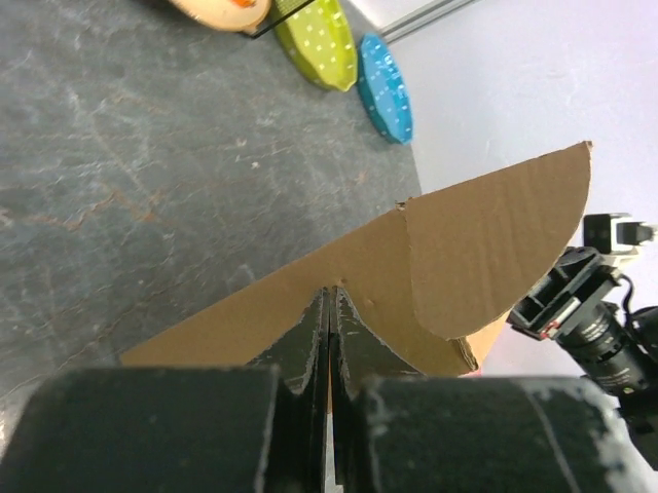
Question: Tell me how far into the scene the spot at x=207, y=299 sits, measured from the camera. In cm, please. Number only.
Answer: 29.8

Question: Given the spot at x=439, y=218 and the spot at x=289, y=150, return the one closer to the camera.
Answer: spot at x=439, y=218

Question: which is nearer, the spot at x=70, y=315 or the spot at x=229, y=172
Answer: spot at x=70, y=315

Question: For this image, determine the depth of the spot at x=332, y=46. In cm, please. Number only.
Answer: 57.0

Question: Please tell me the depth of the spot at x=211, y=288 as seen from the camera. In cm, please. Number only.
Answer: 30.3

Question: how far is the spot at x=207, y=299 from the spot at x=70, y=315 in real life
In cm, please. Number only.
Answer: 9.5

